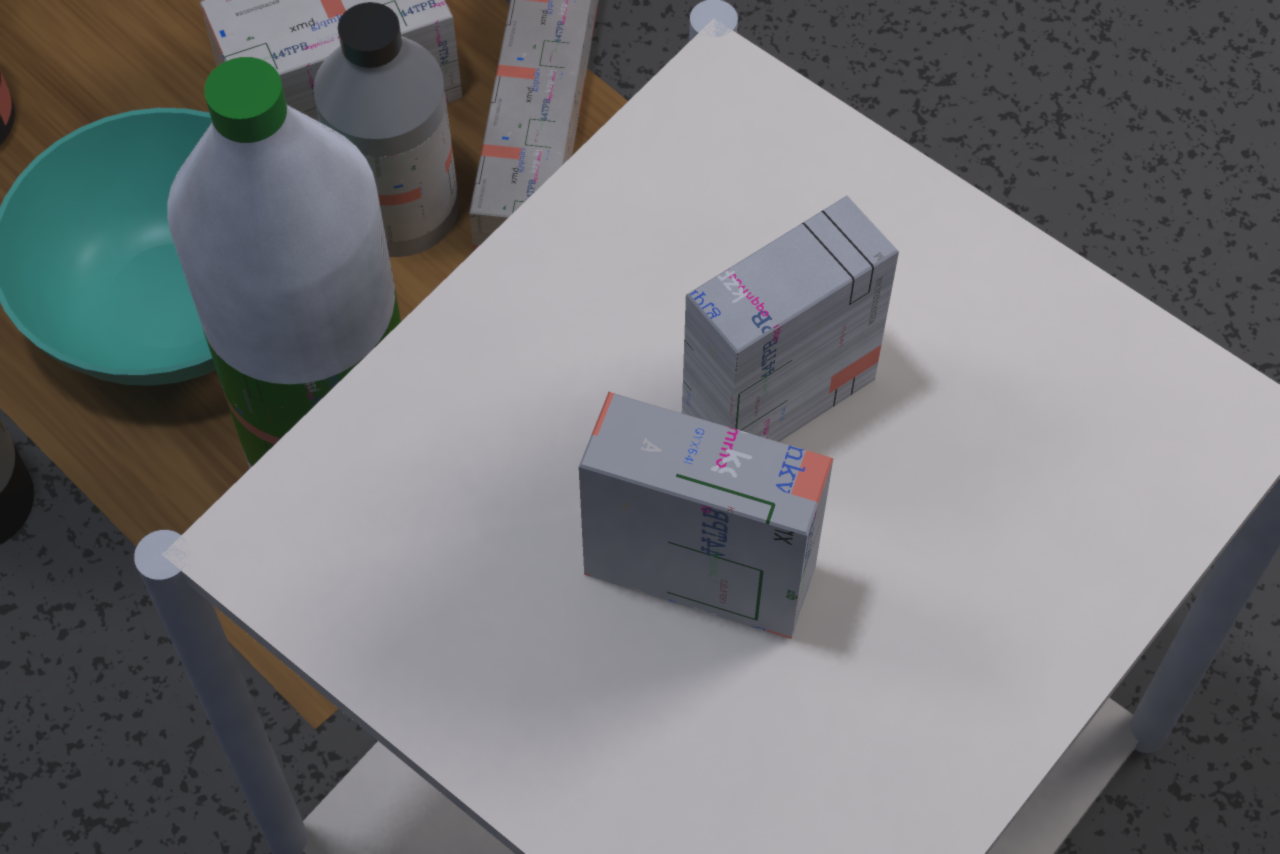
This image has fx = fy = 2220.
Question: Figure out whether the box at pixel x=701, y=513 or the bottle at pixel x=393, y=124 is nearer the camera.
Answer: the box

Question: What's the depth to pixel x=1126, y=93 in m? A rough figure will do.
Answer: 1.25 m

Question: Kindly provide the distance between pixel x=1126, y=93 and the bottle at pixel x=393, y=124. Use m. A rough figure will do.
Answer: 0.42 m

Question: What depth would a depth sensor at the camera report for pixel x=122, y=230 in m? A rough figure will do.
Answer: 1.19 m

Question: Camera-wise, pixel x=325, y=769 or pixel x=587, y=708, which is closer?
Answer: pixel x=587, y=708

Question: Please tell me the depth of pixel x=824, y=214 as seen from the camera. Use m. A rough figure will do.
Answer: 0.72 m

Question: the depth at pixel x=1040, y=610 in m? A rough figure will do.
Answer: 0.75 m

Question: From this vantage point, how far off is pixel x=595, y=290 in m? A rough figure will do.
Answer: 0.81 m

